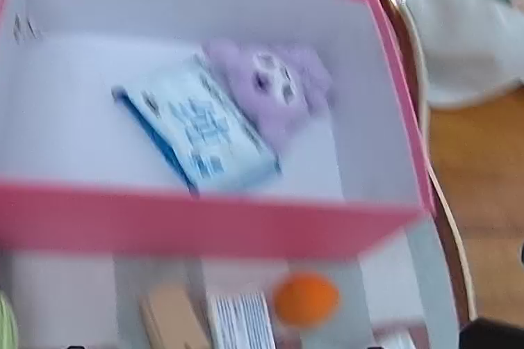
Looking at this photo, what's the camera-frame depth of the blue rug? not in view
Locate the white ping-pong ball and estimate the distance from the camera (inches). no white ping-pong ball in this image
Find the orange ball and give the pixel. 306,297
